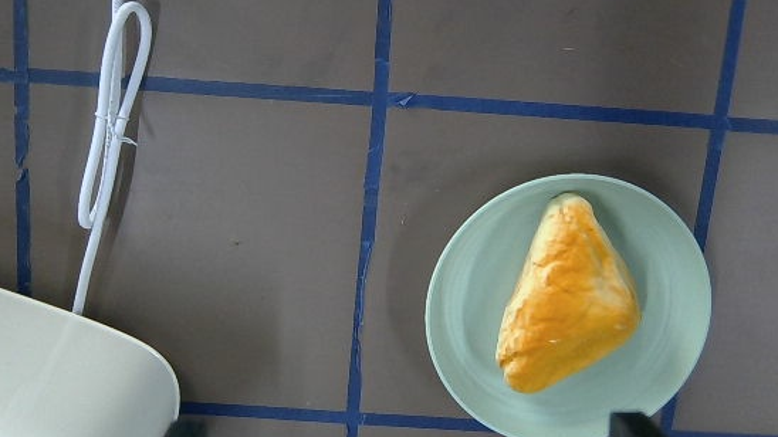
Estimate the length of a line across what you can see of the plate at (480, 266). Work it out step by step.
Actual span ≈ 19.8 cm
Edges: (439, 375), (695, 243)
Apparent span = √((695 - 439)² + (375 - 243)²) = 288 px
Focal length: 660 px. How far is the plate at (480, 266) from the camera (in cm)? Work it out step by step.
Distance = focal length × actual span / apparent span = 660 × 19.8 / 288 = 45.4 cm
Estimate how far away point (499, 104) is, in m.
0.451
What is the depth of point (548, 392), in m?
0.481
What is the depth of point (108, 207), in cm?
46.3
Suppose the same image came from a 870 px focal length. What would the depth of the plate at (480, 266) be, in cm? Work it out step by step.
Distance = focal length × actual span / apparent span = 870 × 19.8 / 288 = 59.8 cm
